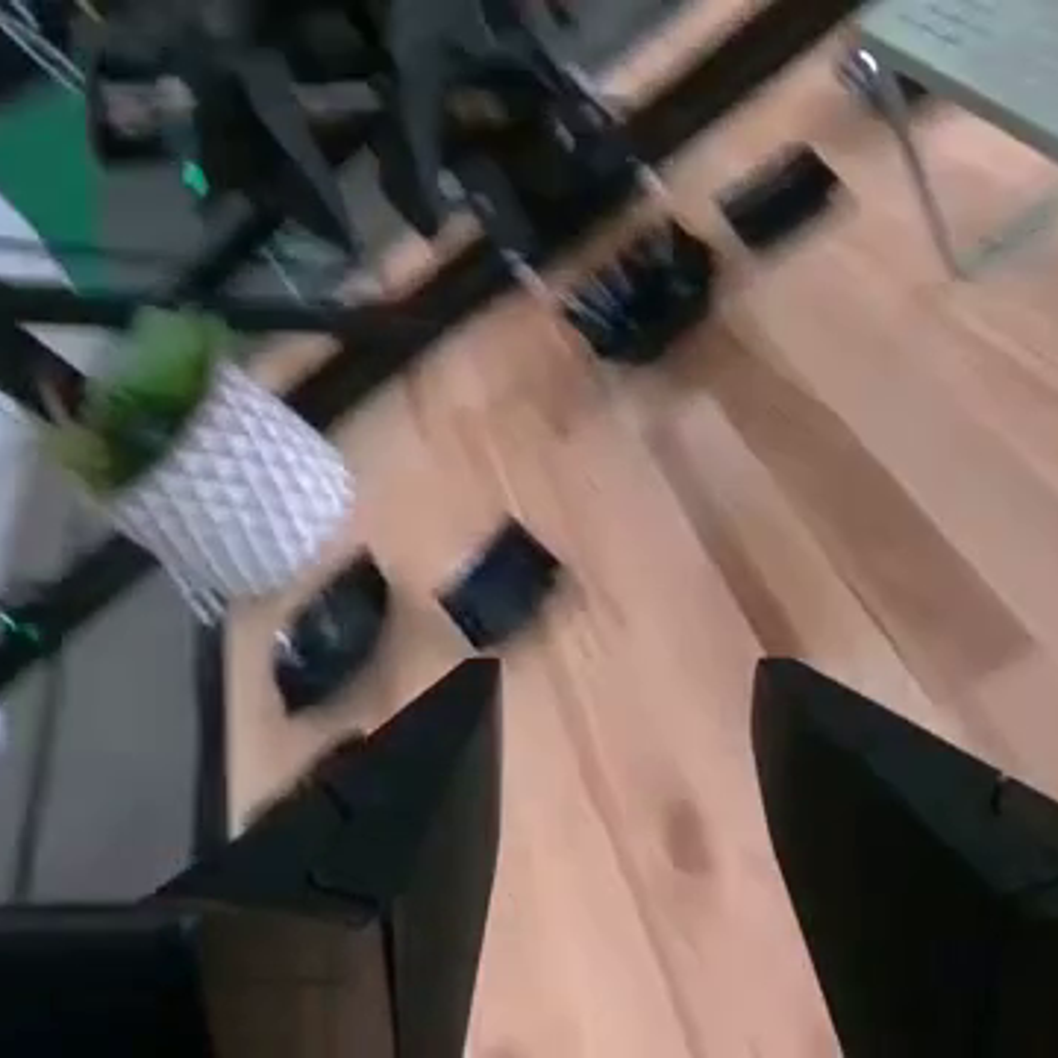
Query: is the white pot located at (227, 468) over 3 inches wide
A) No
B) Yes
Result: B
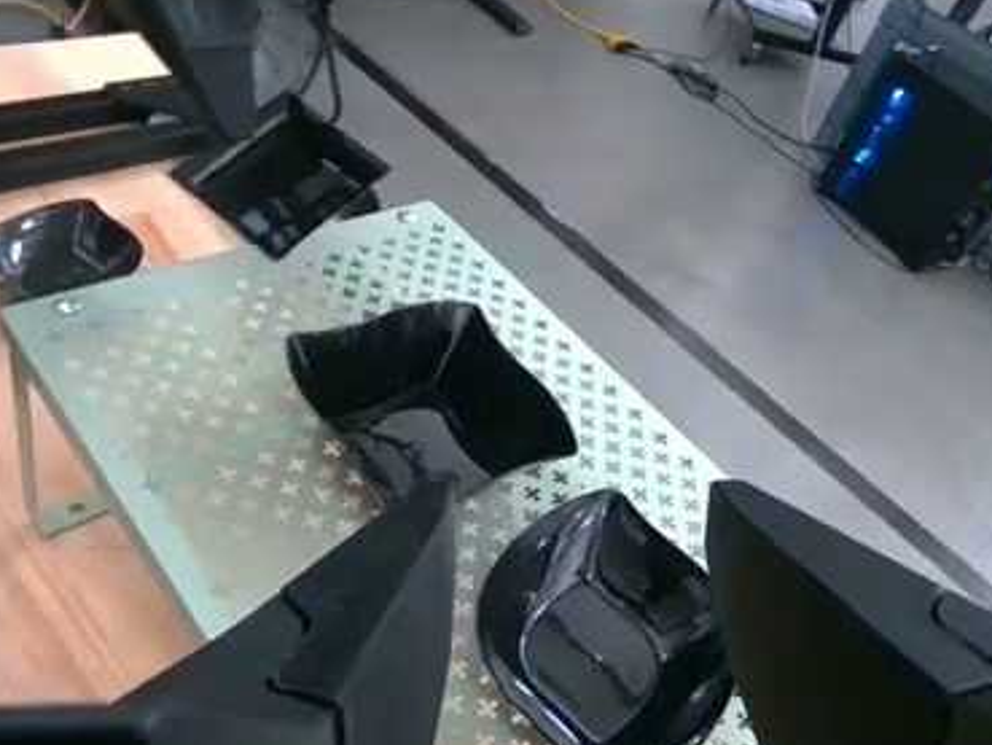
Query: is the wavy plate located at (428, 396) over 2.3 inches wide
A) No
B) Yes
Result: B
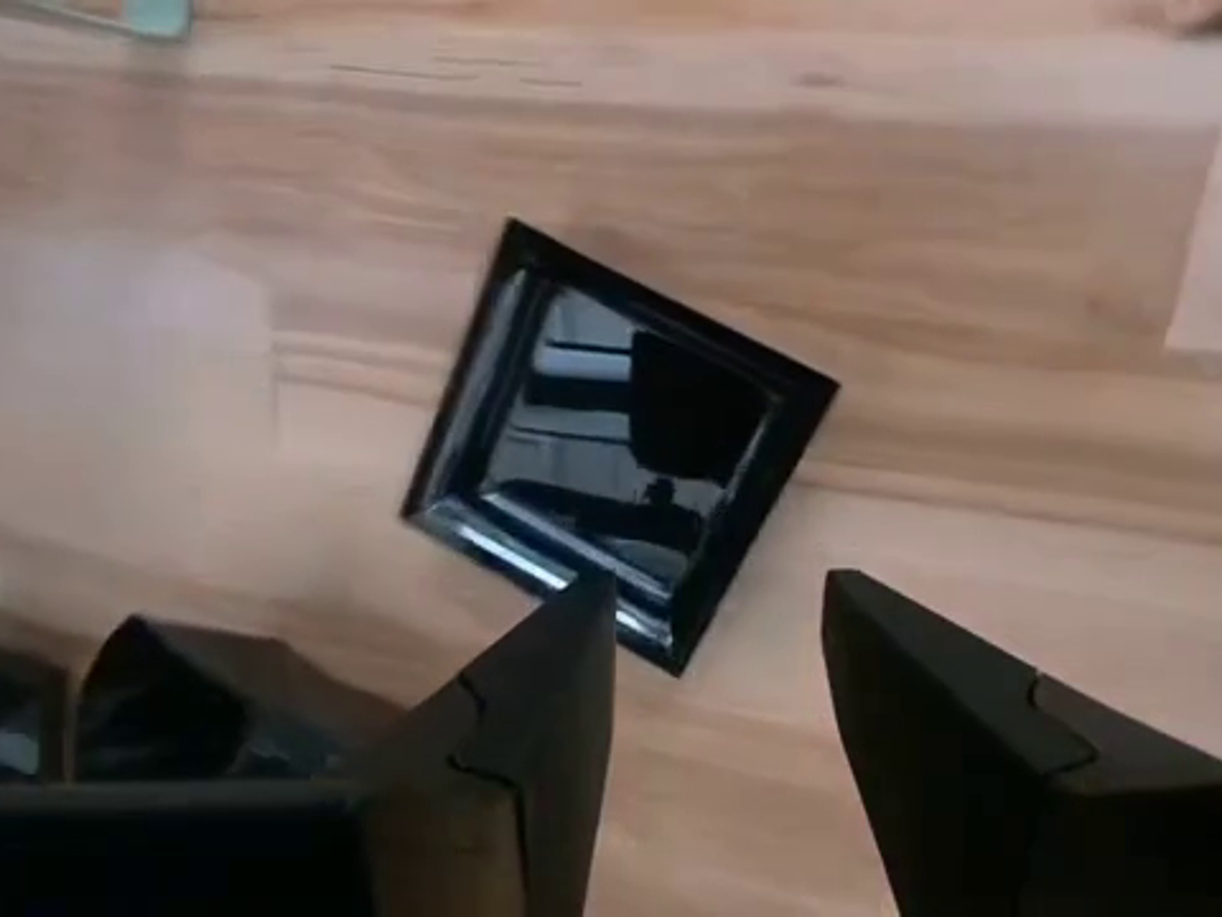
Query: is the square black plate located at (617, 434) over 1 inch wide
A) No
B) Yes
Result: B
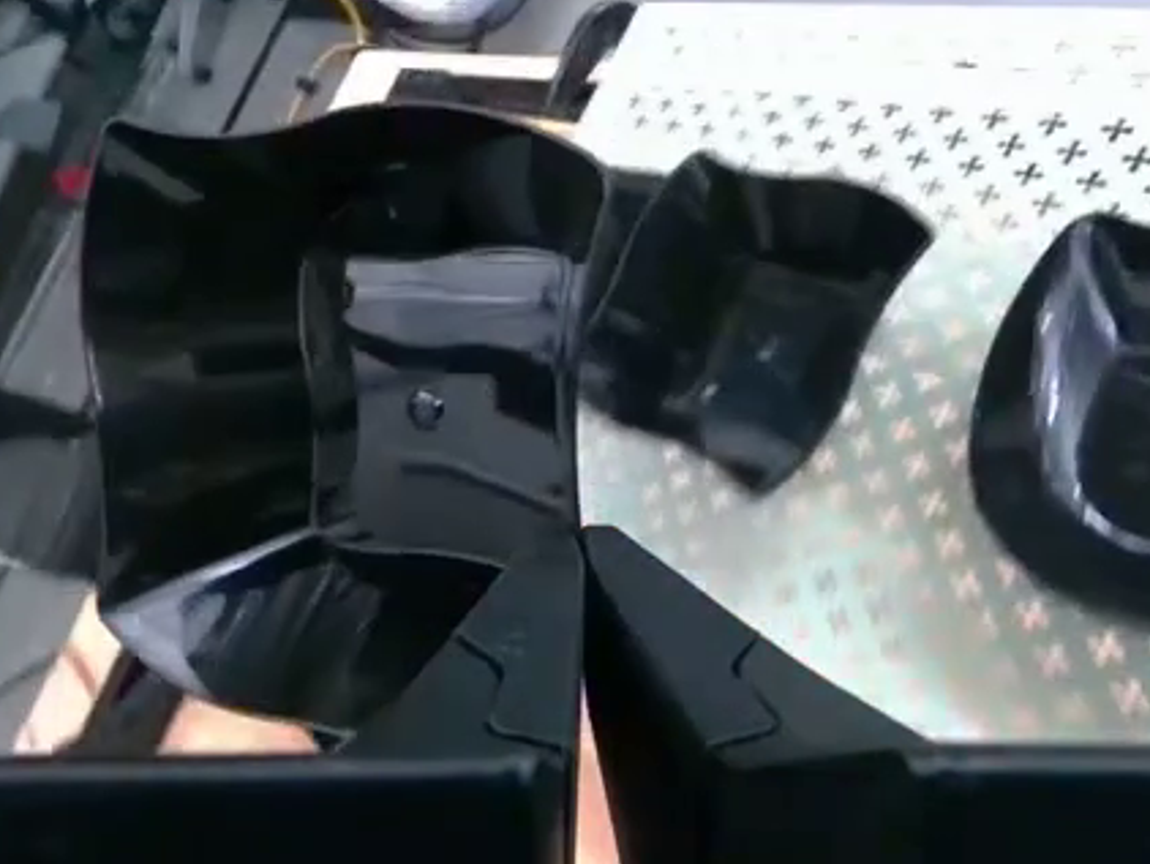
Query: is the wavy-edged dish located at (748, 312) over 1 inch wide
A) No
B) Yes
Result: B
